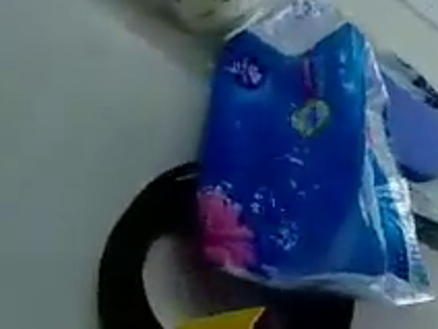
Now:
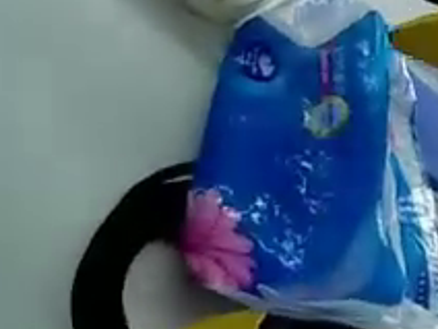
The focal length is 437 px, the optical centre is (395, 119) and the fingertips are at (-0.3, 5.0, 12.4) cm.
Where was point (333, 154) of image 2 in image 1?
[318, 150]
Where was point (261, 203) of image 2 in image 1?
[259, 196]
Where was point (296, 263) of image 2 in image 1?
[292, 245]
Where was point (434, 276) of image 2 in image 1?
[412, 253]
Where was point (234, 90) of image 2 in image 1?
[228, 97]
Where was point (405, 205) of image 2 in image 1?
[383, 193]
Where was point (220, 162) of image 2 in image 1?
[220, 161]
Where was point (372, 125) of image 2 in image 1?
[352, 124]
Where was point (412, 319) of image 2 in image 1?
[394, 288]
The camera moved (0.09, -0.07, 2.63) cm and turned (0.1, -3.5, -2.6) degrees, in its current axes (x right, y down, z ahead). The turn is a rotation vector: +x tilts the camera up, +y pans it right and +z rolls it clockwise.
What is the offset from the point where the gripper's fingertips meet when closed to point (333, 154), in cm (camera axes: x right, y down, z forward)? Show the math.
In image 1: (318, 150)
Lens distortion: small
Corrected for the turn = (318, 150) rotated by (-0.1, 3.5, 2.6) degrees = (344, 148)
Disparity in x = 344 − 333 = 11 px
Pixels from centre = 344 − 395 = -51 px
Depth = (focal length × move right − pixels from centre × move ahead) / disparity = (437 × 0.09 − (-51) × 2.63) / 11 = (39.33 − (-134.13)) / 11 = 173.46 / 11 = 15.8 cm
Right of the camera = (x − centre x) × depth / focal length = (333 − 395) × 15.8 / 437 = -2.2 cm
Down from the camera = (y − centre y) × depth / focal length = (154 − 119) × 15.8 / 437 = 1.3 cm
Offset = (right, down, depth) − fingertips = (-2.2, 1.3, 15.8) − (-0.3, 5.0, 12.4) = (-1.9, -3.7, 3.4) cm
Would closing now pinch that exact spot? no
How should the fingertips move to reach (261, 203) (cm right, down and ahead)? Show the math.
In image 1: (259, 196)
Lens distortion: small
Corrected for the turn = (259, 196) rotated by (-0.1, 3.5, 2.6) degrees = (284, 190)
Disparity in x = 284 − 261 = 23 px
Pixels from centre = 284 − 395 = -111 px
Depth = (focal length × move right − pixels from centre × move ahead) / disparity = (437 × 0.09 − (-111) × 2.63) / 23 = (39.33 − (-291.93)) / 23 = 331.26 / 23 = 14.4 cm
Right of the camera ≈ -4.6 cm
Down from the camera ≈ 2.9 cm
Offset = (right, down, depth) − fingertips = (-4.6, 2.9, 14.4) − (-0.3, 5.0, 12.4) = (-4.3, -2.1, 2.0) cm
Would closing now pinch that exact spot? no
